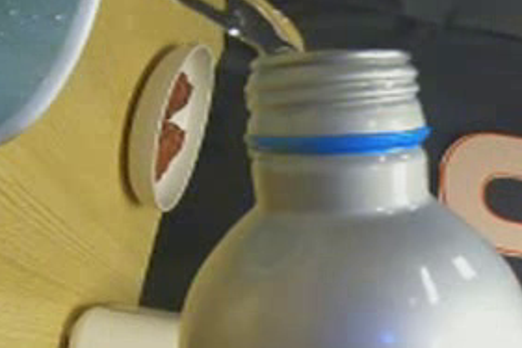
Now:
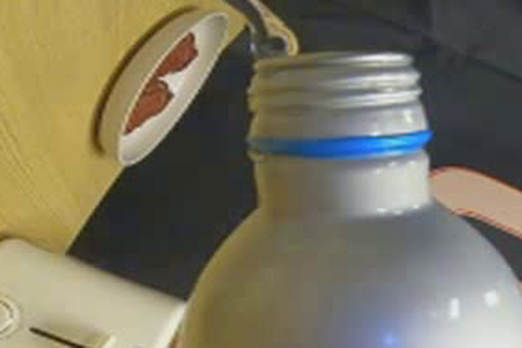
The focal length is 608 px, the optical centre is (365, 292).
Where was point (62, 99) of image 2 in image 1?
[86, 167]
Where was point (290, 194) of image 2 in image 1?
moved
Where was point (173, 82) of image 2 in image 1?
[181, 120]
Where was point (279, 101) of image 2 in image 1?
moved
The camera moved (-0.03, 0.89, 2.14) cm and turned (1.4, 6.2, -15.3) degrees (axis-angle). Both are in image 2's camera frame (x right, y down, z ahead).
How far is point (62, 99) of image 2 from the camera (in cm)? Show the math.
Match in image 1: (86, 167)
Lens distortion: too large to triangulate
Depth ≈ 39.8 cm
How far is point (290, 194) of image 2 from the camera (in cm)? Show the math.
Match in image 1: it moved, so can't triangulate
Depth ≈ 9.4 cm
